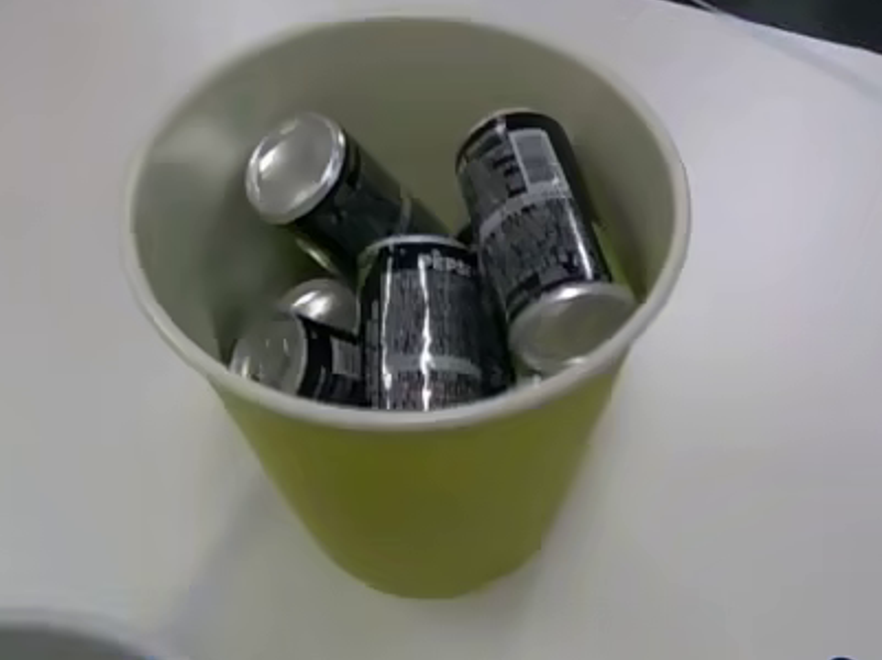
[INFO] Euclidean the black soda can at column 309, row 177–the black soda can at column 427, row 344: 3.6 inches.
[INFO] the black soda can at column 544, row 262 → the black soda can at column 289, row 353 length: 4.6 inches.
